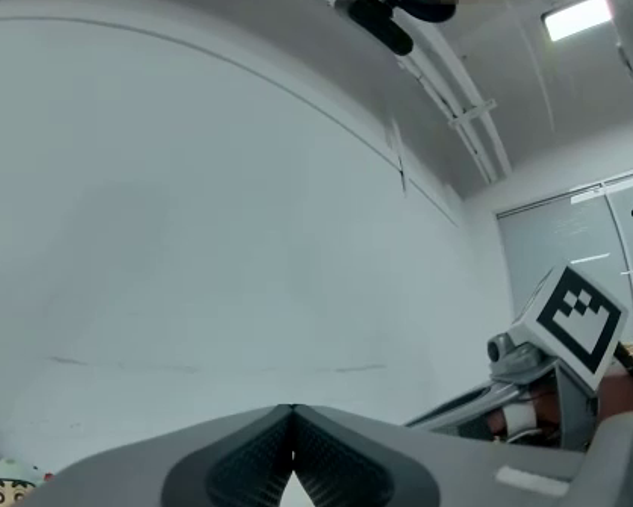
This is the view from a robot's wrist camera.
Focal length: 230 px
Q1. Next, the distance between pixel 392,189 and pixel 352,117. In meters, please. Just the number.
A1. 0.470

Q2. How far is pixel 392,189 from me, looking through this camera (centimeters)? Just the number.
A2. 126.9

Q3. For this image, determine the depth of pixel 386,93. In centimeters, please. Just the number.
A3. 186.4

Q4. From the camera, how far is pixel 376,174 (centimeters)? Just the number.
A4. 119.3

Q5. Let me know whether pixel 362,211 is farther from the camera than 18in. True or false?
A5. true

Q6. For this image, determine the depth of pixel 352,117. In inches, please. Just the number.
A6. 48.9

